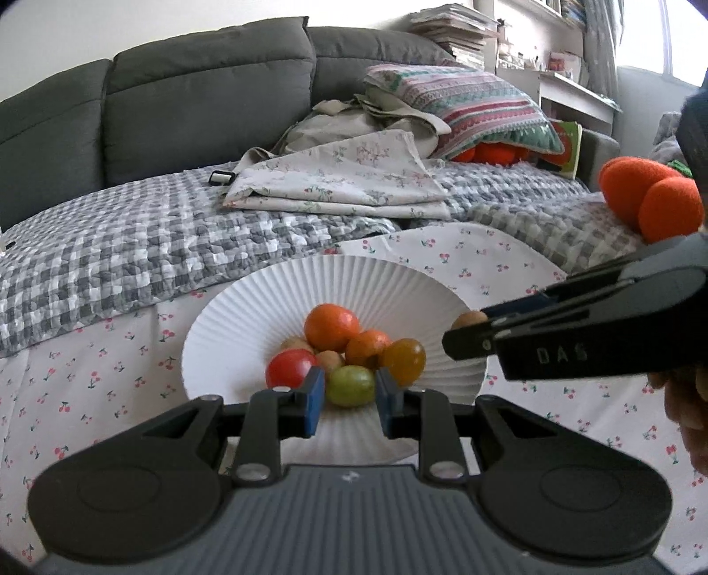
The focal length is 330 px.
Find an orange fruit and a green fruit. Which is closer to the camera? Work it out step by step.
Orange fruit: at (330, 326), depth ≈ 23.7 cm
Green fruit: at (350, 386), depth ≈ 19.7 cm
Compare the depths: 19.7 < 23.7
Answer: green fruit
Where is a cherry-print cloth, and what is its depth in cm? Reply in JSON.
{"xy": [119, 370], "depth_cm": 23.8}
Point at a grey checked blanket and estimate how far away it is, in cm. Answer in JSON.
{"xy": [109, 252], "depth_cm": 31.0}
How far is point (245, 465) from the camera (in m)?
0.062
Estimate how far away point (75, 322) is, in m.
0.270
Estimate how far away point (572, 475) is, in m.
0.048
